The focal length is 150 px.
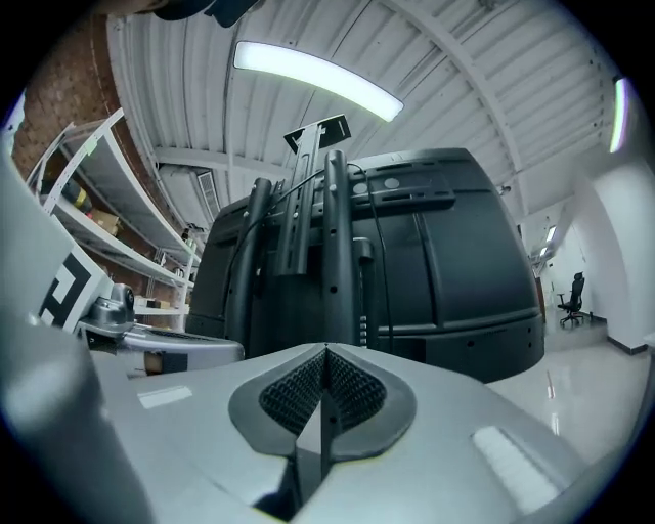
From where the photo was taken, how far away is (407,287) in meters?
0.289

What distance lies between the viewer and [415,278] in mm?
289

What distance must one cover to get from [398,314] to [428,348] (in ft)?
0.270

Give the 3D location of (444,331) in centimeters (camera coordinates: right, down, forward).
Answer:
(21.2, 12.0, 23.1)

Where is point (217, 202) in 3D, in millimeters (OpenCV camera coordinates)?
(-1653, -947, 1942)

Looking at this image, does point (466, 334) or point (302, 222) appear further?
point (302, 222)

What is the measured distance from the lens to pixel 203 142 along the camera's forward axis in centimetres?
122.3

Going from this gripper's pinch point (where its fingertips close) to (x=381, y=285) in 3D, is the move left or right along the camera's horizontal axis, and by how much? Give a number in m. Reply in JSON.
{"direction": "right", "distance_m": 0.117}

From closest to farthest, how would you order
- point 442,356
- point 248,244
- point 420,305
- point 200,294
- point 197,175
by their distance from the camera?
point 442,356
point 420,305
point 248,244
point 200,294
point 197,175

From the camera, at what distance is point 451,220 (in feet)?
0.974

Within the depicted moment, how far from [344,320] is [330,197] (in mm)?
204

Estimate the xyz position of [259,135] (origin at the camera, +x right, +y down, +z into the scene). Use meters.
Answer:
(-0.725, -1.375, 1.280)

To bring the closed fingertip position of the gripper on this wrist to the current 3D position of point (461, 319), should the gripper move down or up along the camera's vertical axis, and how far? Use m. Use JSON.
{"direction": "down", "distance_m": 0.049}

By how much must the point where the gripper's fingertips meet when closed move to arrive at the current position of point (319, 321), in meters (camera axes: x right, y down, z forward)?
(-0.009, 0.058, 0.187)

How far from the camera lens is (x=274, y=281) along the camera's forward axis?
0.367m

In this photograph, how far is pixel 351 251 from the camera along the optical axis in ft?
0.758

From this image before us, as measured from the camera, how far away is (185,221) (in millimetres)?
2138

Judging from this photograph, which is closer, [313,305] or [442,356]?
[442,356]

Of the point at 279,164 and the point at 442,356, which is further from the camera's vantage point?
the point at 279,164

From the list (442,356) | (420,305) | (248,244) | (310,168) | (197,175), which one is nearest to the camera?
(442,356)

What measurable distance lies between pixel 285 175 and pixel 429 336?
2.023 meters

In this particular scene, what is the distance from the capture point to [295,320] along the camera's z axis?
1.028 ft

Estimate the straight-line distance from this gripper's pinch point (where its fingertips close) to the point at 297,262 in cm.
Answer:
20.1

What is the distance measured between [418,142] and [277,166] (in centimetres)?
166.3

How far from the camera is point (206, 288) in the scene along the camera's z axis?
514 mm

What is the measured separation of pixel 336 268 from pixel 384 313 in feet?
0.501

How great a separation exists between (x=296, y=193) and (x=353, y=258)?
24.1 cm
